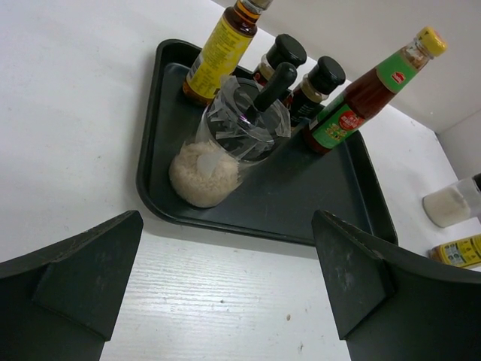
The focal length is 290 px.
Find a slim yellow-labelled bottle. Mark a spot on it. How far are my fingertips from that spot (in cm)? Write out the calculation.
Where the fingertips would meet: at (225, 217), depth ≈ 14.9 cm
Slim yellow-labelled bottle: at (234, 31), depth ≈ 27.4 cm
Ahead = object depth - fingertip depth = 27.4 - 14.9 = 12.5 cm
Right of the fingertips ≈ 0.5 cm
Down from the fingertips ≈ -16.0 cm
Total distance = √(ahead² + right² + down²) = √(12.5² + 0.5² + (-16.0)²) = 20.3 cm
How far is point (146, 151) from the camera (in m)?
0.25
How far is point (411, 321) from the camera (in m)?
0.07
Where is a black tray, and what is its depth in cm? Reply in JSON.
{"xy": [296, 183], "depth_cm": 37.0}
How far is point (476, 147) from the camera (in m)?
0.73
